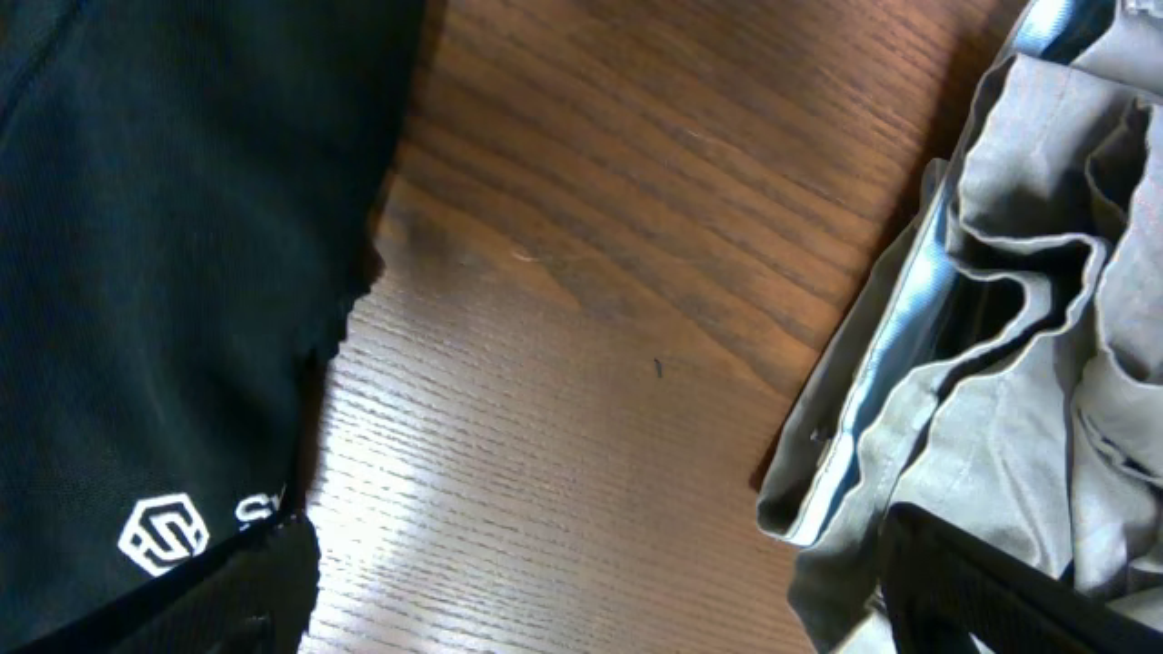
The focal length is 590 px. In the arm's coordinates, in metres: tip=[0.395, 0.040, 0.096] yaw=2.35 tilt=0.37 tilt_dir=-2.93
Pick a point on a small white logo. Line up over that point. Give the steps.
Small white logo: pixel (164, 538)
Spot straight below the gripper: (518, 385)
Offset right in the image ~ -0.102 m
Offset up in the image ~ -0.037 m
Image right, in the arm's axes = (cos(yaw), sin(yaw)) = (cos(2.35), sin(2.35)) = (-0.703, 0.711)
Image up, in the arm's axes = (-sin(yaw), cos(yaw)) = (-0.711, -0.703)
Move = offset right * image right + offset up * image up = -0.102 * (-0.703, 0.711) + (-0.037) * (-0.711, -0.703) = (0.098, -0.047) m
Target = tip + move = (0.395, 0.040) + (0.098, -0.047) = (0.493, -0.007) m
Distance to move = sqrt(0.098**2 + (-0.047)**2) = 0.109 m
Lined up before the move (within 0.02 m)? 0.109 >= 0.02, so no
